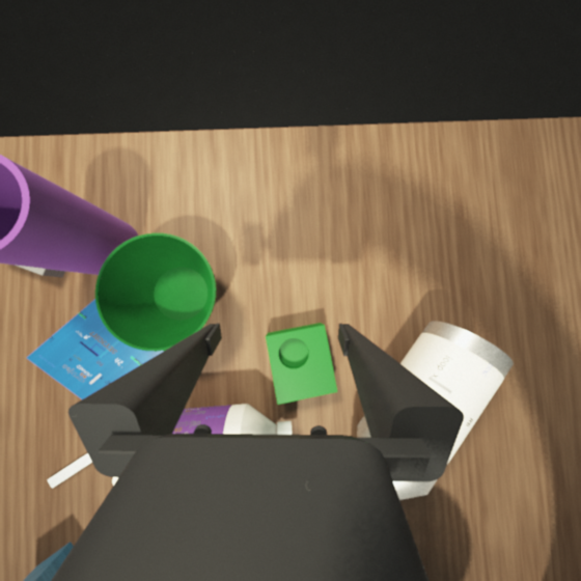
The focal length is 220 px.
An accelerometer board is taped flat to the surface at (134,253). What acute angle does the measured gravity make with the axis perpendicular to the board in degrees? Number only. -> 70
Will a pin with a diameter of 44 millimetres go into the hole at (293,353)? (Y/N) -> N
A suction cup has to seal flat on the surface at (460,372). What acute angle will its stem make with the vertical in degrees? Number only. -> 25
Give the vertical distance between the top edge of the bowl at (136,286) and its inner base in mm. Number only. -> 46
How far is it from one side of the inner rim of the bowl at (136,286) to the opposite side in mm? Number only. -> 99
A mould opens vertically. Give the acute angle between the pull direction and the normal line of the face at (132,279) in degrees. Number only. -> 63
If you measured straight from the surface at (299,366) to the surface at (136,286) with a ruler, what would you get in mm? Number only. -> 183
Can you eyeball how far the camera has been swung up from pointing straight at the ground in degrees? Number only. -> 3
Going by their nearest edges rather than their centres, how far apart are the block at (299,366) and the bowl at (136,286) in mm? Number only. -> 56
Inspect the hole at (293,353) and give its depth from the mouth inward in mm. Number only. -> 8
